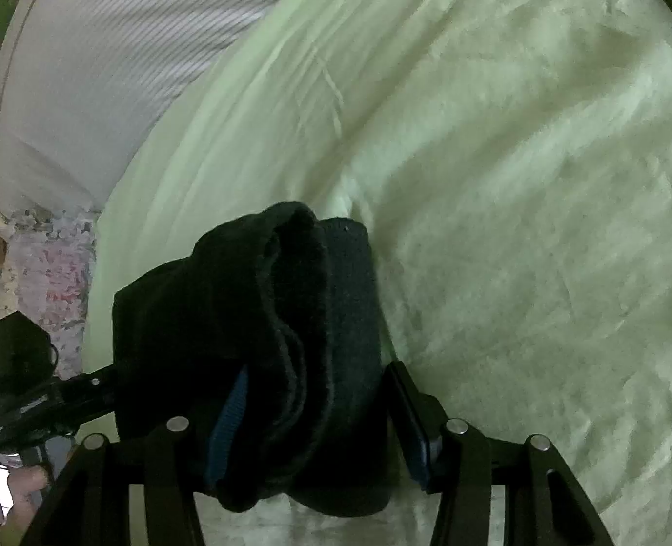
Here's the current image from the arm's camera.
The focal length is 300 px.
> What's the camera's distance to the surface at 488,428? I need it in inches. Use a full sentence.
The camera sees the surface at 488,428 at a depth of 3.3 in.
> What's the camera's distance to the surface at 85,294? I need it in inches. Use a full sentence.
The camera sees the surface at 85,294 at a depth of 19.5 in.
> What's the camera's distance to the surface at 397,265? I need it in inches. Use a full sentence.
The camera sees the surface at 397,265 at a depth of 5.0 in.
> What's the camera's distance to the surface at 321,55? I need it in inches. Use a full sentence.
The camera sees the surface at 321,55 at a depth of 8.4 in.
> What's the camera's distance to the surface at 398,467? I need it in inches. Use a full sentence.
The camera sees the surface at 398,467 at a depth of 4.0 in.
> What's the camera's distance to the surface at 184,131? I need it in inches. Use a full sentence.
The camera sees the surface at 184,131 at a depth of 12.5 in.
